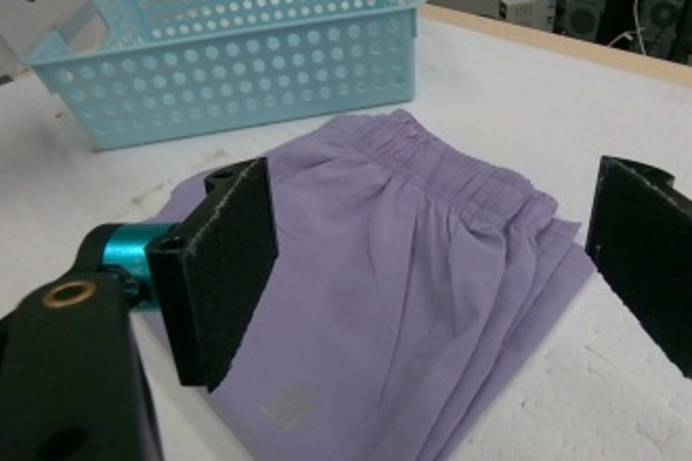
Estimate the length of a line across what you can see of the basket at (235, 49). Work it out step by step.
Real size ≈ 27.3 cm
Edges: (39, 75), (415, 13)
Size in pixels = √((415 - 39)² + (75 - 13)²) = 381 px
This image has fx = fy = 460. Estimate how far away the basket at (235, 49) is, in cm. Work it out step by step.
Distance = focal length × real size / size in pixels = 460 × 27.3 / 381 = 33.0 cm
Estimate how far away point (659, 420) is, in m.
0.19
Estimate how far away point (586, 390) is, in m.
0.20
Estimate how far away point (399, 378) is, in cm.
21.1
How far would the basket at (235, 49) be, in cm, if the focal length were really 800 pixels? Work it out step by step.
Distance = focal length × real size / size in pixels = 800 × 27.3 / 381 = 57.3 cm
